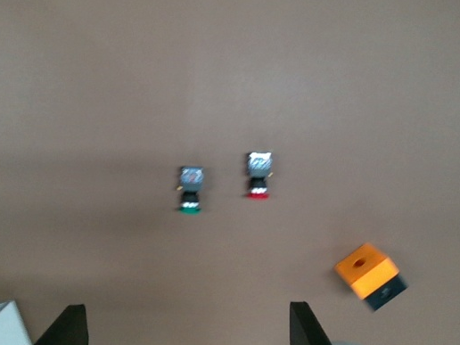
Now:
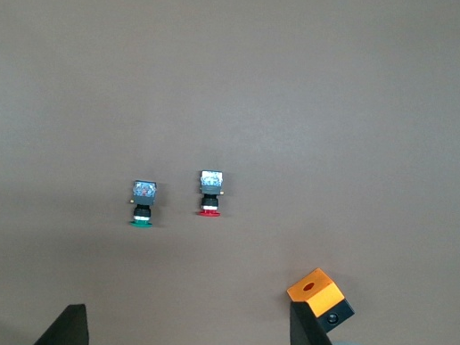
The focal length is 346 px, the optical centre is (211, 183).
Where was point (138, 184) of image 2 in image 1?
[185, 171]
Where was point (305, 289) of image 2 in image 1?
[355, 266]
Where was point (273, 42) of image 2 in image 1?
[318, 12]
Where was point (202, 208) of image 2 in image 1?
[251, 190]
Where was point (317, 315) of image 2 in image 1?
[372, 290]
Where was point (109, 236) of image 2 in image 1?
[157, 224]
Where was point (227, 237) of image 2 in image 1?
[276, 218]
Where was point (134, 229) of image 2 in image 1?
[182, 215]
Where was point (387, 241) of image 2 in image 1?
[436, 213]
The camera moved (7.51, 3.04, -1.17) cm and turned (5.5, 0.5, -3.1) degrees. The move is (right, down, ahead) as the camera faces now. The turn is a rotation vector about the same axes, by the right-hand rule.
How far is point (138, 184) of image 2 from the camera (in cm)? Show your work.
Match in image 1: (185, 171)
Lens distortion: small
Without the rotation = (185, 171) rotated by (-5.5, -0.5, 3.1) degrees = (182, 203)
Disparity in x = 182 - 138 = 44 px
Pixels from centre = 182 - 211 = -29 px
Depth = (focal length * move right - pixels from centre * move ahead) / disparity = (346 * 7.51 - (-29) * (-1.17)) / 44 = (2598.46 - 33.93) / 44 = 2564.53 / 44 = 58.3 cm
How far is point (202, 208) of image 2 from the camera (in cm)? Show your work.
Match in image 1: (251, 190)
Lens distortion: small
Without the rotation = (251, 190) rotated by (-5.5, -0.5, 3.1) degrees = (247, 225)
Disparity in x = 247 - 202 = 45 px
Pixels from centre = 247 - 211 = 36 px
Depth = (focal length * move right - pixels from centre * move ahead) / disparity = (346 * 7.51 - 36 * (-1.17)) / 45 = (2598.46 - (-42.12)) / 45 = 2640.58 / 45 = 58.7 cm
